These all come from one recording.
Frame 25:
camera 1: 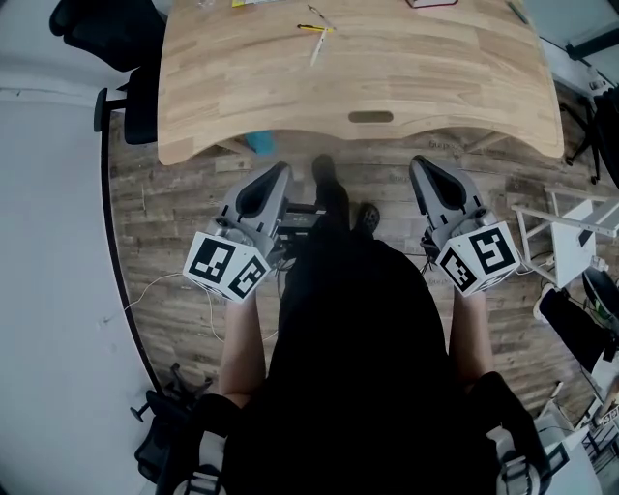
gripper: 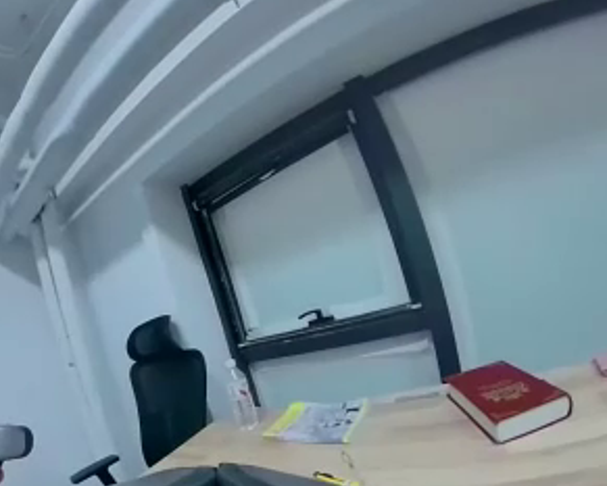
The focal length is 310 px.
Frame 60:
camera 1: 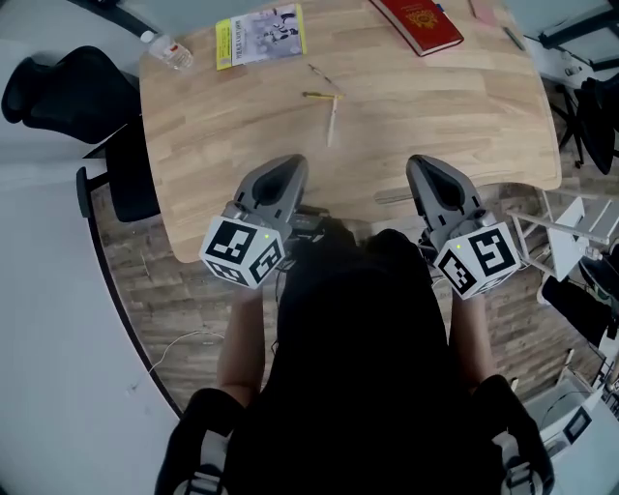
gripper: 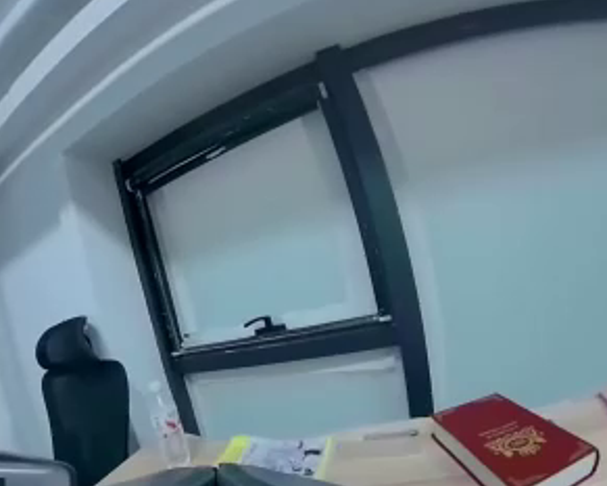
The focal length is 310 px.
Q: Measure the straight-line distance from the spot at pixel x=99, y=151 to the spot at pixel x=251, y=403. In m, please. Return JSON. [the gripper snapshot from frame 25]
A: {"result_m": 1.3}
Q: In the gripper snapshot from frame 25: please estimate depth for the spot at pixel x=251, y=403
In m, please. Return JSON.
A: {"result_m": 0.9}
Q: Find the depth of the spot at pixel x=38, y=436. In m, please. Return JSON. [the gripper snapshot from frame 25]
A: {"result_m": 1.1}
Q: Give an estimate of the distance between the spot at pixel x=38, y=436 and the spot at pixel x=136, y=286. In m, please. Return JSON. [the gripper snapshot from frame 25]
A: {"result_m": 1.1}
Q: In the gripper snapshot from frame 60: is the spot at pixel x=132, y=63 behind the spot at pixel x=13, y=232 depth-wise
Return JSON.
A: {"result": false}
